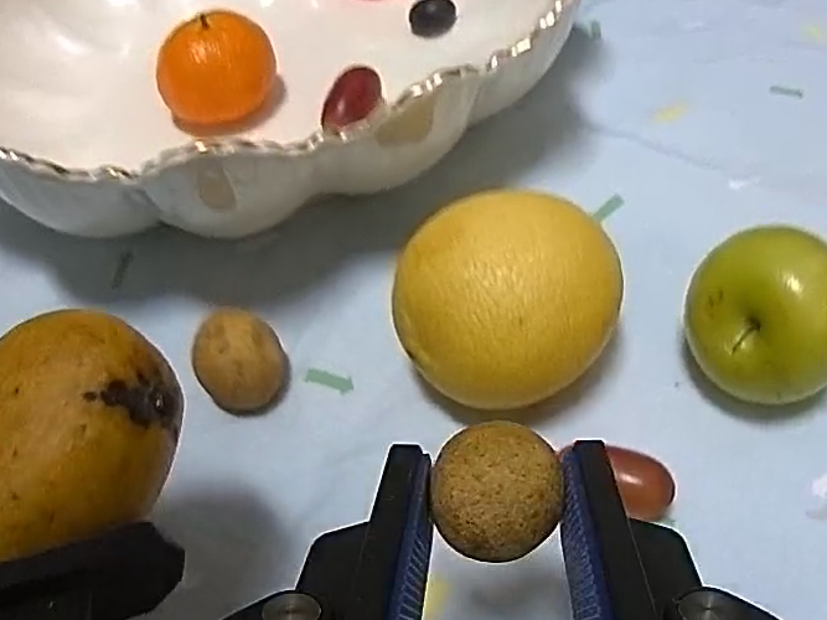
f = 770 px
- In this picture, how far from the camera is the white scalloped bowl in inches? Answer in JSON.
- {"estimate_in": 11.2}
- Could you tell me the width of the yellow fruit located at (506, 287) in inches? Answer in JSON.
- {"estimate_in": 2.2}
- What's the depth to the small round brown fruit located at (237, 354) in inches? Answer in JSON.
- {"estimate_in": 7.5}
